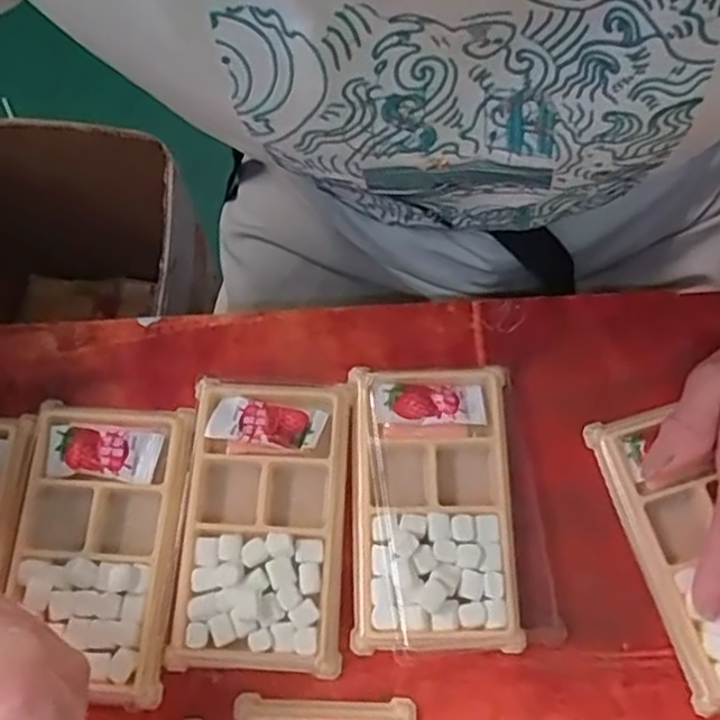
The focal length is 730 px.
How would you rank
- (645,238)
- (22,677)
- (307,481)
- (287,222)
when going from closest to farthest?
(22,677)
(307,481)
(645,238)
(287,222)

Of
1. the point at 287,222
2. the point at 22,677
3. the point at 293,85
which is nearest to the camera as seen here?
the point at 22,677

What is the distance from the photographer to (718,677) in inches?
13.11

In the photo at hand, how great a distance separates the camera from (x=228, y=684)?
1.117 ft

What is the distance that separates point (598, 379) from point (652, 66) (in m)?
0.173

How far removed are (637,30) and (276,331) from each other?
0.225 m

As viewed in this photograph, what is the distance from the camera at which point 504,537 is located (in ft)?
1.158

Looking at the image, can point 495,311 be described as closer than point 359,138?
No

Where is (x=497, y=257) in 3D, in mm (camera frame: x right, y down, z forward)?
(82, -61, 439)

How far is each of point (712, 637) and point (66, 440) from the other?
32.3 centimetres

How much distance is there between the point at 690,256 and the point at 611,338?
0.167m

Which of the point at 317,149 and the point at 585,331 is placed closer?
the point at 317,149

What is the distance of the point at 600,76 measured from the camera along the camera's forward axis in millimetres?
272

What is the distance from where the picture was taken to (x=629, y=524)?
0.360 m

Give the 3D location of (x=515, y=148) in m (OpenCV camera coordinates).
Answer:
(0.066, -0.090, 0.313)

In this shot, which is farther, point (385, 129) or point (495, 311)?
point (495, 311)

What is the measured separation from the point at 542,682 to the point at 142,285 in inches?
31.86

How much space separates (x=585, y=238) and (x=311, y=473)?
22.4cm

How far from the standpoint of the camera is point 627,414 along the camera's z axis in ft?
1.239

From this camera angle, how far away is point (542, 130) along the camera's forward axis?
11.85 inches

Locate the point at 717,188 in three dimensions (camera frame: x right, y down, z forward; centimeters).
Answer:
(25.1, -12.0, 51.7)

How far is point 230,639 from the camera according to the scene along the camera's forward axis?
0.339 m

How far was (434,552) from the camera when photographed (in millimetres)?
348
